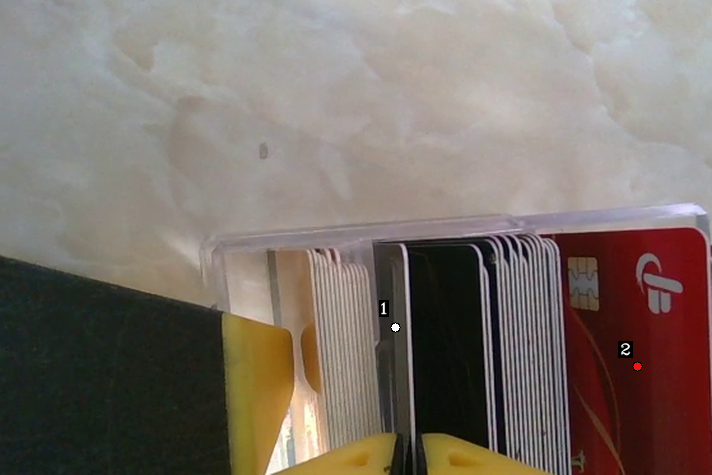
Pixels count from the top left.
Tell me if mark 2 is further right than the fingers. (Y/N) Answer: Y
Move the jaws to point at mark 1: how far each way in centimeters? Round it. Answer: Left 0 cm, then up 2 cm
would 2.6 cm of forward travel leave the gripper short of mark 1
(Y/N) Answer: N
